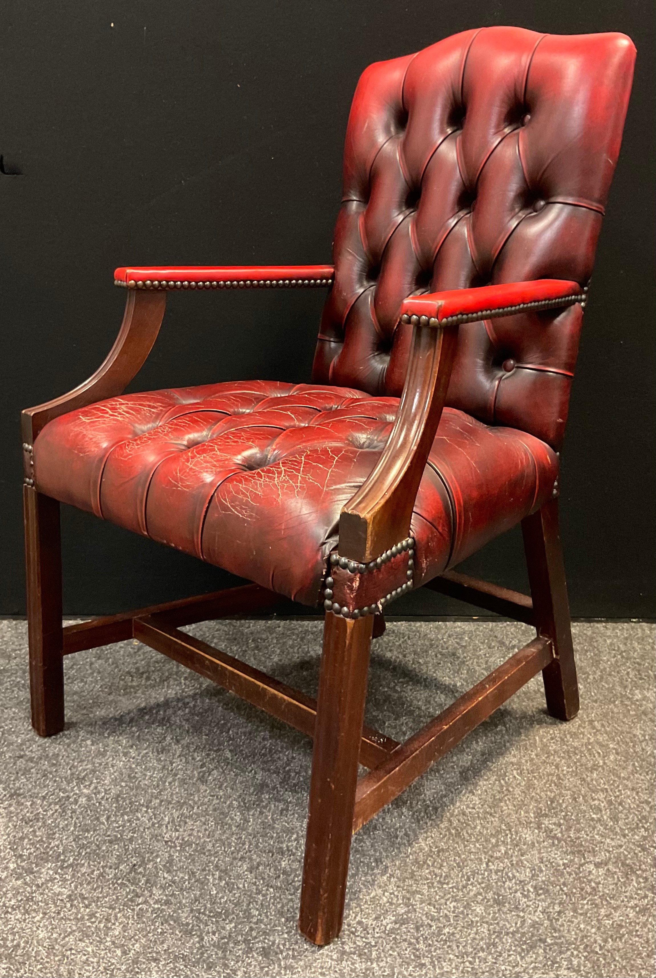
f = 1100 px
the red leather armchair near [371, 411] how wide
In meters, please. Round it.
0.6
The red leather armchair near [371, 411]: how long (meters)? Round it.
1.2
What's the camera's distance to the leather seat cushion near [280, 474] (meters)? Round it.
1.2
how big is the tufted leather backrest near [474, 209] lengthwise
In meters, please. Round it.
0.5
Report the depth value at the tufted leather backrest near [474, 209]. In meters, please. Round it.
1.5
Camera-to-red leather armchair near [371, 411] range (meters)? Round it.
1.4
